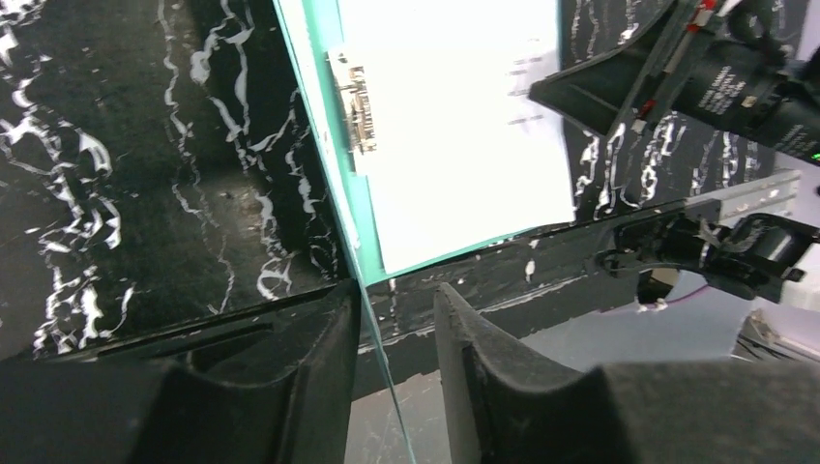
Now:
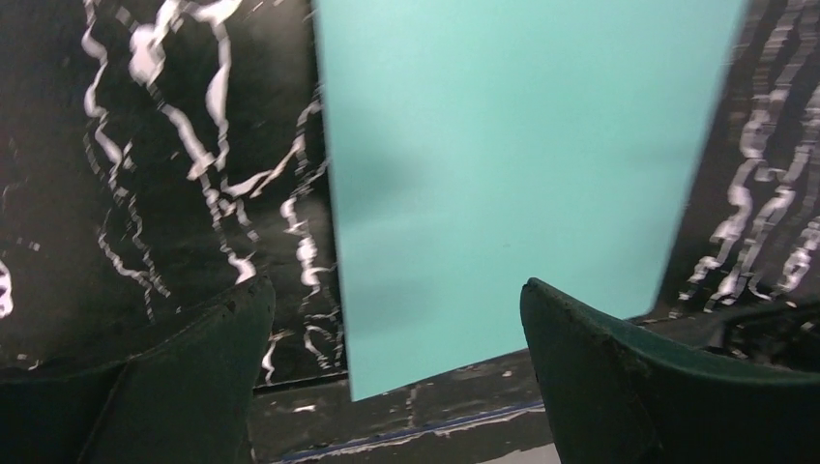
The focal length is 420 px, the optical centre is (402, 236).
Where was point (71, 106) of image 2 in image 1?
[156, 101]
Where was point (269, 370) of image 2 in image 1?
[288, 283]
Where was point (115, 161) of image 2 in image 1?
[183, 134]
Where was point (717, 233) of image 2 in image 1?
[584, 157]
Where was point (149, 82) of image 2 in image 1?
[201, 83]
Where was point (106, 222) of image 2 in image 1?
[177, 176]
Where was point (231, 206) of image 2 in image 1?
[254, 159]
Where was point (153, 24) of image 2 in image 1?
[202, 50]
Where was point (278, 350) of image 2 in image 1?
[293, 266]
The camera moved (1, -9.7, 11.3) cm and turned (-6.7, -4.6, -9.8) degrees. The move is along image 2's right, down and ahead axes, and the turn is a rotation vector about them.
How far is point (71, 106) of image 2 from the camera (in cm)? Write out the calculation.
Same point in image 1: (156, 101)
Lens distortion: small
Corrected for the turn = (156, 101) rotated by (6.7, 4.6, 9.8) degrees = (219, 13)
Shift in x = 219 - 71 = 148 px
Pixels from centre = 219 - 402 = -183 px
Depth = (focal length * move right - pixels from centre * move ahead) / shift = (420 * 1 - (-183) * 11.3) / 148 = (420 - (-2067.9)) / 148 = 2487.9 / 148 = 16.8 cm
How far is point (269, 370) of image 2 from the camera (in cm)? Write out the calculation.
Same point in image 1: (288, 283)
Lens distortion: small
Corrected for the turn = (288, 283) rotated by (6.7, 4.6, 9.8) degrees = (322, 217)
Shift in y = 217 - 370 = -153 px
Pixels from centre = 217 - 236 = -19 px
Depth = (focal length * move down - pixels from centre * move ahead) / shift = (420 * (-9.7) - (-19) * 11.3) / (-153) = (-4074 - (-214.7)) / (-153) = -3859.3 / (-153) = 25.2 cm
